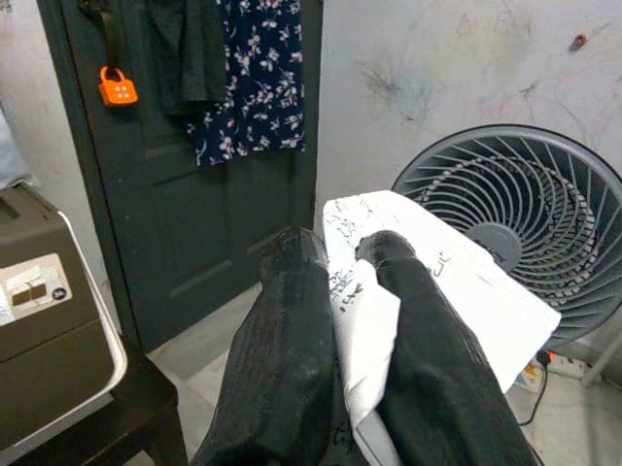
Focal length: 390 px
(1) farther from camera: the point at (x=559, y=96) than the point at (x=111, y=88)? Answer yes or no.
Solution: yes
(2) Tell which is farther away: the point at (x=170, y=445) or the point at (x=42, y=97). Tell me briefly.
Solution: Farther: the point at (x=42, y=97)
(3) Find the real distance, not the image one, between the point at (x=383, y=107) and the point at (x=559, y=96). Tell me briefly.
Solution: 19.7 inches or so.
